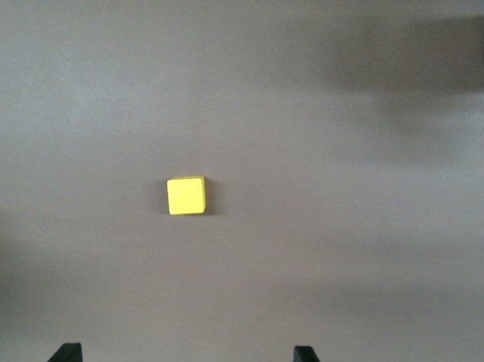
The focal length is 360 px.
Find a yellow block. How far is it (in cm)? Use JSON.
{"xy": [187, 199], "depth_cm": 51.1}
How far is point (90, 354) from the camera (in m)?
0.629
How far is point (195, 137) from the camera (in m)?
0.540
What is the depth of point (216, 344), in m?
0.607
